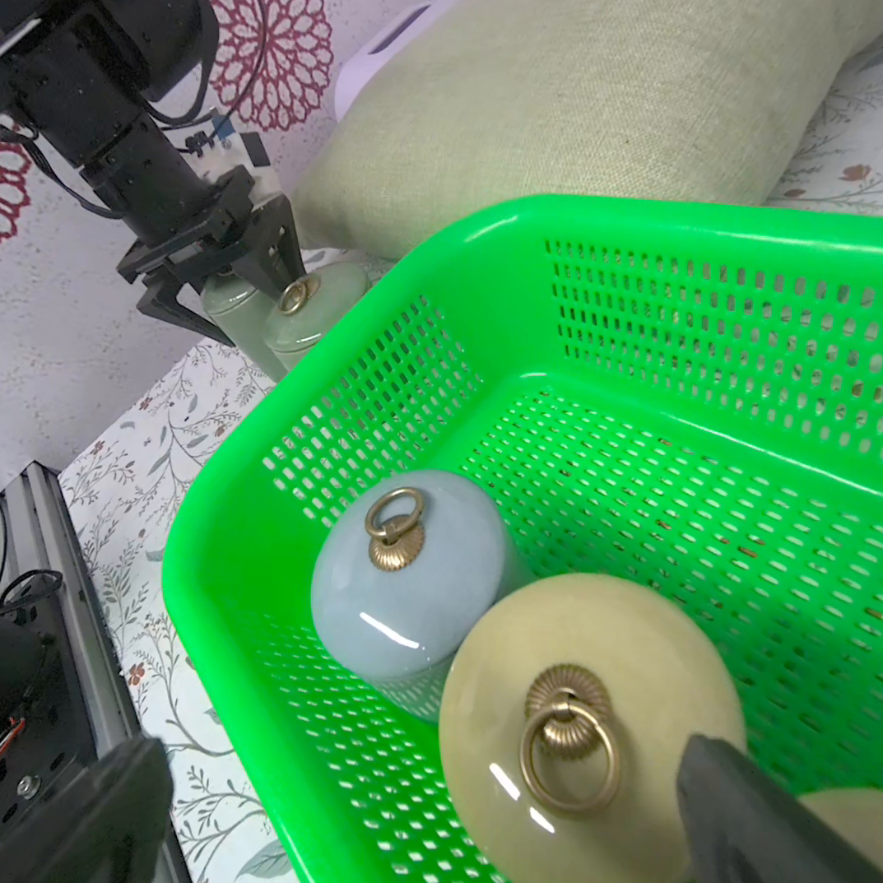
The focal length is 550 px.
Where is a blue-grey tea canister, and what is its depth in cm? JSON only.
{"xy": [411, 574], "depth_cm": 19.3}
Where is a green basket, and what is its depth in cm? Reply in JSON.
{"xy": [752, 225], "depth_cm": 21.6}
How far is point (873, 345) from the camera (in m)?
0.201
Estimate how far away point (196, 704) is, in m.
0.330
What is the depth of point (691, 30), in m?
0.294
